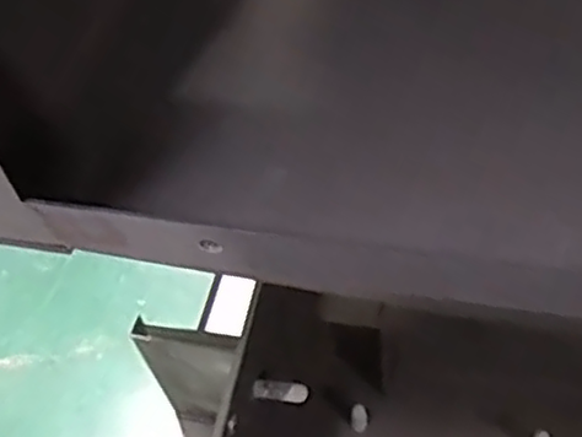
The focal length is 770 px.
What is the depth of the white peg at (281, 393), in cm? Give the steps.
Opposite edges: (252, 388), (310, 395)
Actual size ≈ 2.6 cm
Apparent size = √((310 − 252)² + (395 − 388)²) = 58 px
Depth = focal length × actual size ÷ apparent size = 770 × 2.6 ÷ 58 = 34.5 cm
